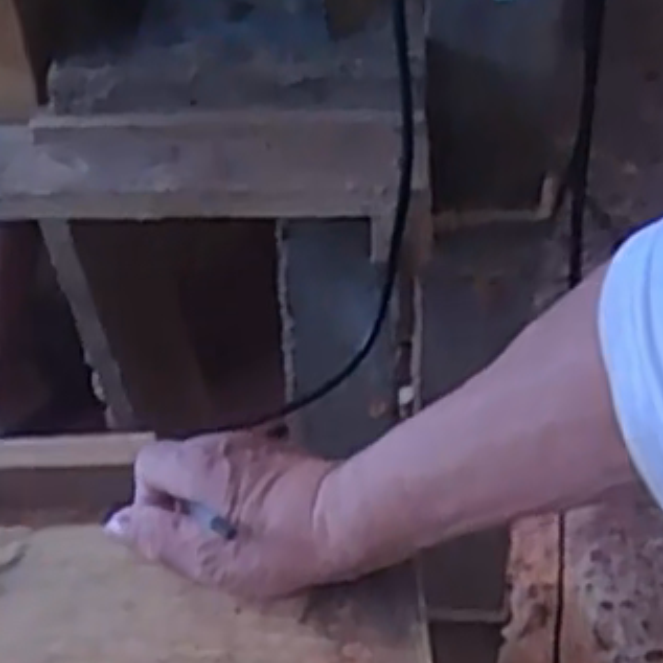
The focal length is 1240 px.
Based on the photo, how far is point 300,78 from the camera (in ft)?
2.695

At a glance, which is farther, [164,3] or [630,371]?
[164,3]

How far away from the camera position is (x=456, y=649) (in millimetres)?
1504

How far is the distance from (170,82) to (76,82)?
0.210ft

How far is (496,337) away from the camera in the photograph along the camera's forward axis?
1048 millimetres

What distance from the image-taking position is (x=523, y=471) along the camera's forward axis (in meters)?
0.512

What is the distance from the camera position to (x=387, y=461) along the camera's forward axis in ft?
1.829

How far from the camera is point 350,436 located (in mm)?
1124

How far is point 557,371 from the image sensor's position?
0.494 m

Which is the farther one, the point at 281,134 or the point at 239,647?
the point at 281,134

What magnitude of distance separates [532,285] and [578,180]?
88 mm

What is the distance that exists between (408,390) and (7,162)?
1.425 ft

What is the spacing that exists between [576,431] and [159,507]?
23.3 cm

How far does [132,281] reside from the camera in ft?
5.776

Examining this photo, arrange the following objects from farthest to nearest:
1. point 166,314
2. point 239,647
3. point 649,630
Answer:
1. point 166,314
2. point 649,630
3. point 239,647

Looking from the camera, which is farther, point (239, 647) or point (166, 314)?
point (166, 314)

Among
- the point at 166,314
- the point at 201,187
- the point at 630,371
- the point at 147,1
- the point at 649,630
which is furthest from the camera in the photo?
the point at 166,314

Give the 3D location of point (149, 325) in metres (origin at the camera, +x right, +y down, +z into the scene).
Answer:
(-0.270, -0.009, 1.829)

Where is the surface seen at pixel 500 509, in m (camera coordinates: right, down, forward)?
(0.071, 0.075, 0.537)

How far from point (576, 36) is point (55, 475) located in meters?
0.456

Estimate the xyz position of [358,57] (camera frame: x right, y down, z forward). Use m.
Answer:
(0.018, -0.182, 0.829)

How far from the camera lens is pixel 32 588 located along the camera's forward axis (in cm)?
61.3

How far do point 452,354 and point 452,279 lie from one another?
0.138m
